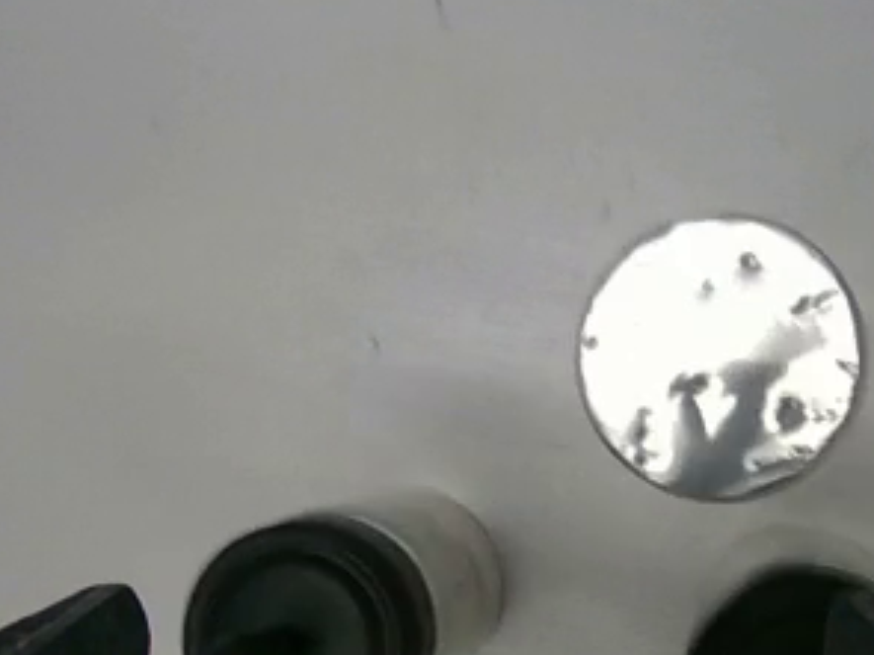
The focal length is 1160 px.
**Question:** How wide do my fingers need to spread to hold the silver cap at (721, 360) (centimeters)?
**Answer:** 5.5 centimetres

